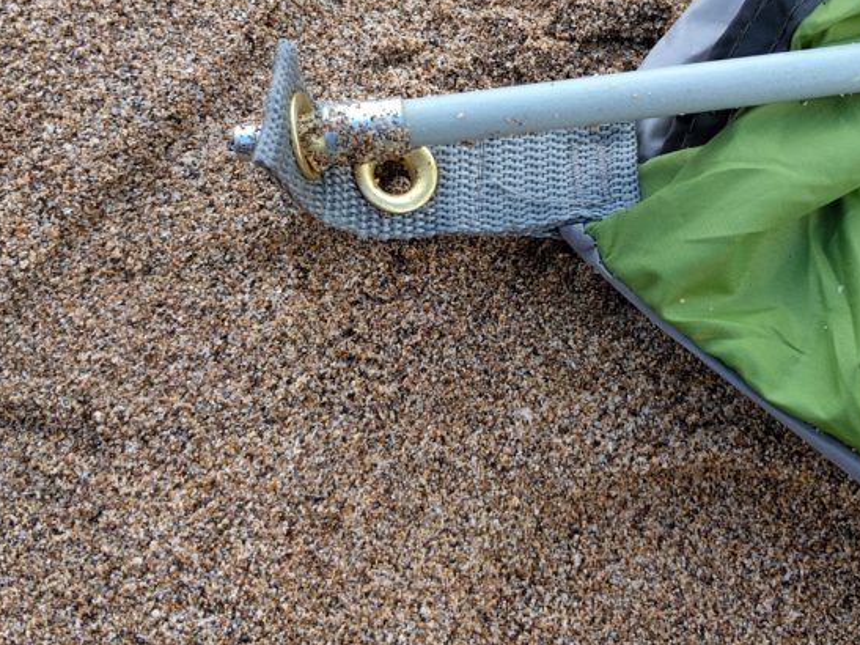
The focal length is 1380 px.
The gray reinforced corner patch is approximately 2cm in width.
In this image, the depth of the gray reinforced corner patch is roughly 37cm.
